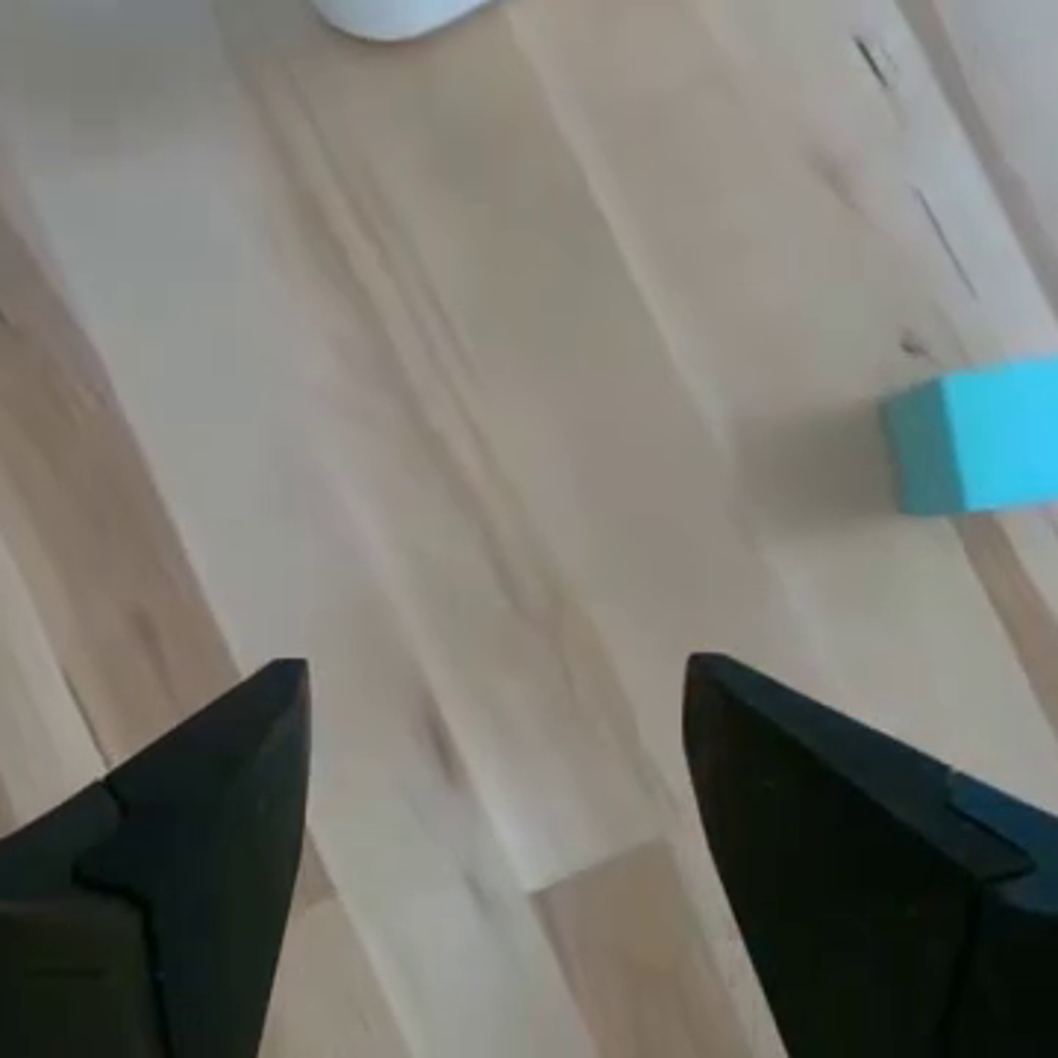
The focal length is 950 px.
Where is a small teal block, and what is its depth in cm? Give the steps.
Position in the image: (988, 439)
Edges: (976, 367), (997, 510)
Span in pixels = √((997 − 976)² + (510 − 367)²) = 145 px
Physical span ≈ 3.1 cm
Depth = focal length × physical span / span in pixels = 950 × 3.1 / 145 = 20.3 cm
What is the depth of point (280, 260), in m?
0.253
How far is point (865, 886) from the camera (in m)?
0.070
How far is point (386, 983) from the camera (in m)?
0.245
